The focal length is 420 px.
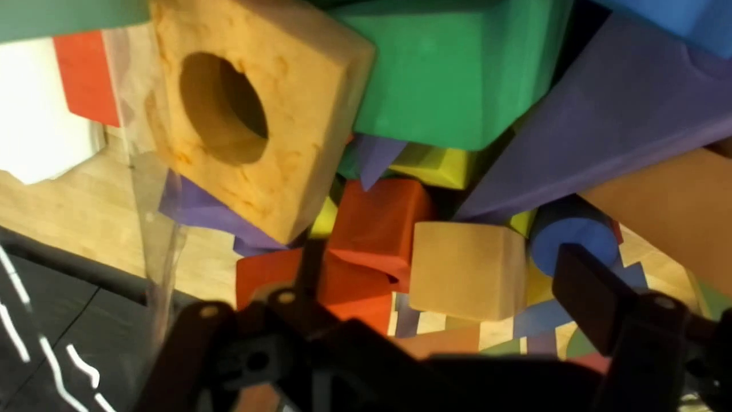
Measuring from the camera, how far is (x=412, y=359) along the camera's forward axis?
3.31 inches

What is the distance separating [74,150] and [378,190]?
268mm

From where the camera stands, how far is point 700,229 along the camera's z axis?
5.27 inches

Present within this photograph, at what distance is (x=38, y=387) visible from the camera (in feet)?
6.021

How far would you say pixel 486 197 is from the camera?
0.159 meters

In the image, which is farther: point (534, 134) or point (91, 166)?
point (91, 166)

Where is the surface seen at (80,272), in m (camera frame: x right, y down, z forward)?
(-1.448, 0.333, 2.120)

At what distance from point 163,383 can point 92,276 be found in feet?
8.183

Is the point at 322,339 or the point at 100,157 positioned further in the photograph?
the point at 100,157

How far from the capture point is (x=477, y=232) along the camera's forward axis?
0.536 feet

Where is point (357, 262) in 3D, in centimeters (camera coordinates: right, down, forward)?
(-0.4, 2.5, 18.5)

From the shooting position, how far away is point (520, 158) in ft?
0.479

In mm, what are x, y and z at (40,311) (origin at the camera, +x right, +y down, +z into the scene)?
(-1541, 496, 1984)

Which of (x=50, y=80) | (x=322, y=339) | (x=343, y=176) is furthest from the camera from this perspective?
(x=50, y=80)

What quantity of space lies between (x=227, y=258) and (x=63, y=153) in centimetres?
15.5

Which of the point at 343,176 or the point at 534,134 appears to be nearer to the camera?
the point at 534,134

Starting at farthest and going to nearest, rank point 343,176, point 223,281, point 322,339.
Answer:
point 223,281 → point 343,176 → point 322,339

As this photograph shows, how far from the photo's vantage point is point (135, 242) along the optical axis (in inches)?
15.81

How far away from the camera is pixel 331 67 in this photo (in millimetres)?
116

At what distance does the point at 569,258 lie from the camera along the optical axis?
149 mm

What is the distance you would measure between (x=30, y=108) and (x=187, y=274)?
19.5cm

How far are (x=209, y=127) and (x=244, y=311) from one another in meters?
0.080
